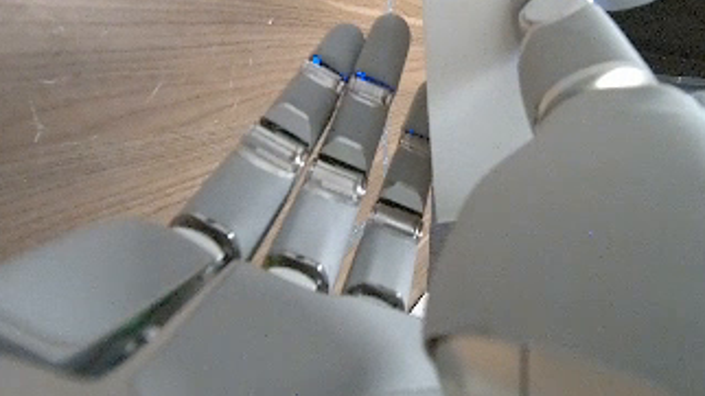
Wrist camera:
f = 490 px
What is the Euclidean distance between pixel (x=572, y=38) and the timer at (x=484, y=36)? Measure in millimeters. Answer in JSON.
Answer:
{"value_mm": 36}
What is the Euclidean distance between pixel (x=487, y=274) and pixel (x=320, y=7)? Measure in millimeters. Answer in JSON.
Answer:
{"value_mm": 459}
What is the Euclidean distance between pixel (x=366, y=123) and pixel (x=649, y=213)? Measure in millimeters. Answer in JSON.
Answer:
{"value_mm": 83}
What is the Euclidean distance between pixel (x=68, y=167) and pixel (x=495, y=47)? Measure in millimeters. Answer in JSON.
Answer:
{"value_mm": 246}
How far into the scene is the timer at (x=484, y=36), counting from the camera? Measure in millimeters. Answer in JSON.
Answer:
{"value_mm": 120}
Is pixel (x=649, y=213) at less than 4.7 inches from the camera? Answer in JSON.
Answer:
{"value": true}
